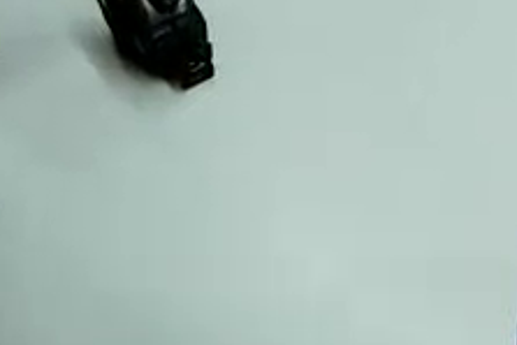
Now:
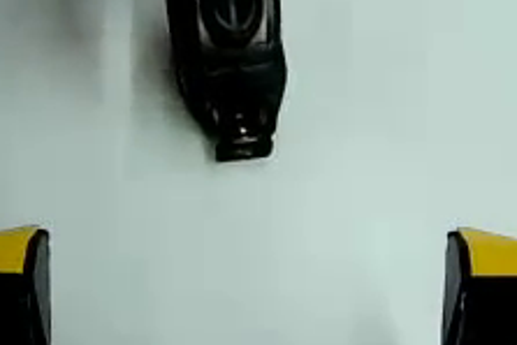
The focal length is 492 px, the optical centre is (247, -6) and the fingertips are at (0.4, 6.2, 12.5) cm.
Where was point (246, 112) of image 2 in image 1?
[188, 54]
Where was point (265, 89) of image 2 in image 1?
[194, 36]
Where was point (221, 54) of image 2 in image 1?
[161, 19]
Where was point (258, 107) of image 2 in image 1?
[195, 48]
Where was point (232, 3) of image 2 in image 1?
out of view
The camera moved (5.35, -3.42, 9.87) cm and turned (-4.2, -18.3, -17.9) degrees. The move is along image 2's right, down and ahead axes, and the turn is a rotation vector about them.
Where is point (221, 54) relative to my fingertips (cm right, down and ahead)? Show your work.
In image 1: (161, 19)
Lens distortion: small
With the camera's turn undone = (161, 19) rotated by (4.2, 18.3, 17.9) degrees = (319, -20)
Parallax in x = 319 - 221 = 98 px
Pixels from centre = 319 - 247 = 72 px
Depth = (focal length · move right - pixels from centre · move ahead) / parallax = (492 · 5.35 - 72 · 9.87) / 98 = (2632.2 - 710.64) / 98 = 1921.56 / 98 = 19.6 cm
Right of the camera = (x - centre x) · depth / focal length = (221 - 247) · 19.6 / 492 = -1.0 cm
Down from the camera = (y - centre y) · depth / focal length = (54 - (-6)) · 19.6 / 492 = 2.4 cm
From the fingertips = (right, down, depth) - fingertips = (-1.0, 2.4, 19.6) - (0.4, 6.2, 12.5) = (-1.4, -3.8, 7.1) cm
Is that point where the fingertips would close? no
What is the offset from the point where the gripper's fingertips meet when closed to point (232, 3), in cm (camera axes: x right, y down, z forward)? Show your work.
In image 1: out of view, so can't triangulate
Estimated depth ≈ 18.8 cm
Right of the camera = (x - centre x) · depth / focal length = (232 - 247) · 18.8 / 492 = -0.6 cm
Down from the camera = (y - centre y) · depth / focal length = (3 - (-6)) · 18.8 / 492 = 0.3 cm
From the fingertips = (right, down, depth) - fingertips = (-0.6, 0.3, 18.8) - (0.4, 6.2, 12.5) = (-1.0, -5.9, 6.3) cm
Is that point where the fingertips would close? no
